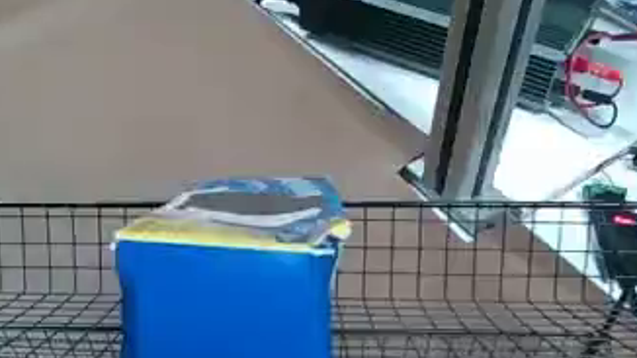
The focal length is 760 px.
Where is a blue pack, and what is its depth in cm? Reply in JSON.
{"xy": [225, 268], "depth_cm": 18.4}
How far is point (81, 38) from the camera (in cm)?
74.5
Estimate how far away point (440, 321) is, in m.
0.513
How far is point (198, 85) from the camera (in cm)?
68.9
